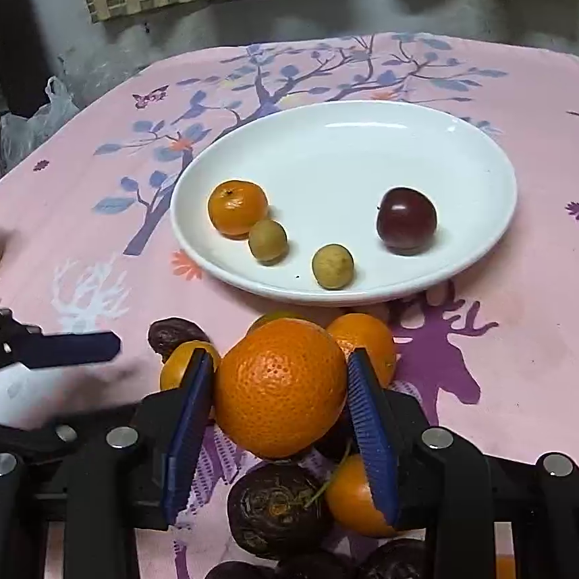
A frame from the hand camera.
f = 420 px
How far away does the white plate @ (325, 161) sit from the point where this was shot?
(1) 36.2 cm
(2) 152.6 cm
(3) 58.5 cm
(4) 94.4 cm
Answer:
1
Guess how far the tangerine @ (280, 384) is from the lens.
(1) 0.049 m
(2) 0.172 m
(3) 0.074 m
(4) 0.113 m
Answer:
4
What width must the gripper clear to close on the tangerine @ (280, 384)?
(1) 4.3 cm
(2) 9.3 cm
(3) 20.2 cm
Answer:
1
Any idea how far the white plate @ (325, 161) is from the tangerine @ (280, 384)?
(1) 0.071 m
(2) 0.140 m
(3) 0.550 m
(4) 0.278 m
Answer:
4
